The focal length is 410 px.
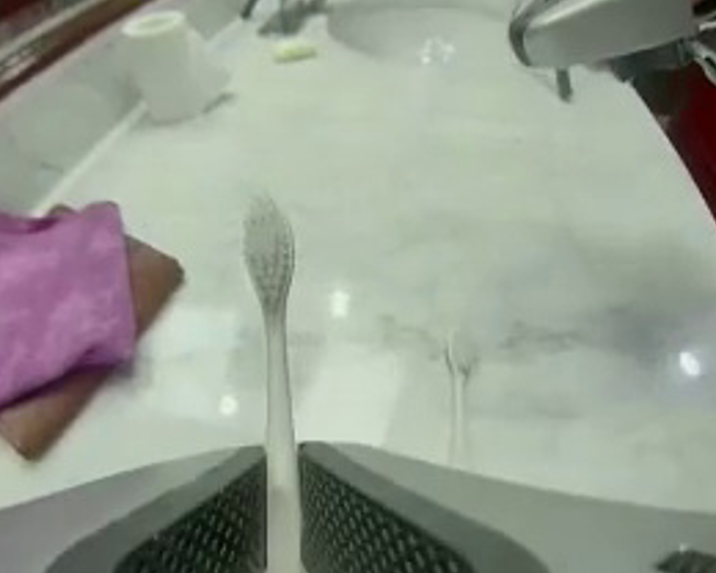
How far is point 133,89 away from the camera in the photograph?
38.3 centimetres

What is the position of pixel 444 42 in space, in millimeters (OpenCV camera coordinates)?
(138, -352, 552)

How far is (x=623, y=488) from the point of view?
206mm

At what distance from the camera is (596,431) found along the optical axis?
0.744 feet

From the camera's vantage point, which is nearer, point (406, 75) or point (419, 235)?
point (419, 235)

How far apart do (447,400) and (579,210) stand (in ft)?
0.692

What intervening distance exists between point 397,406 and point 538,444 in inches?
3.14

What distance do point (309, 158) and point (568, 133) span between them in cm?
27.5

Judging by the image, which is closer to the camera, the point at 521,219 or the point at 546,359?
the point at 546,359

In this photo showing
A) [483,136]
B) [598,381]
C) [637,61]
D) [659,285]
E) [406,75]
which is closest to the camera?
[637,61]

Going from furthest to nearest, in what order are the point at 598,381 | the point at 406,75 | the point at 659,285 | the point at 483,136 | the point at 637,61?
the point at 406,75 > the point at 483,136 > the point at 659,285 > the point at 598,381 > the point at 637,61

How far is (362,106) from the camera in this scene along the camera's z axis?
0.423 meters

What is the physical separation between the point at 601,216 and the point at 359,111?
25.3 cm

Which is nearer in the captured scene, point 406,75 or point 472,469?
point 472,469

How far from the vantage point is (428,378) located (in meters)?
0.241

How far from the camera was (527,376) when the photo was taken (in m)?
0.246

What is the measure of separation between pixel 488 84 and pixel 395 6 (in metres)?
0.333

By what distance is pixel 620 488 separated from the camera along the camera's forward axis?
0.678ft

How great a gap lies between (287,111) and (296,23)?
0.300 m

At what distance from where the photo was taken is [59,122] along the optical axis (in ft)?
0.966

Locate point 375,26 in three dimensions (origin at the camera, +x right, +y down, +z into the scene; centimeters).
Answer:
(4.2, -41.3, 59.3)

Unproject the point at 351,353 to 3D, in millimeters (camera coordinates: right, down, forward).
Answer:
(-4, 40, 248)

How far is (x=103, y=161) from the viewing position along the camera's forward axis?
0.344 metres
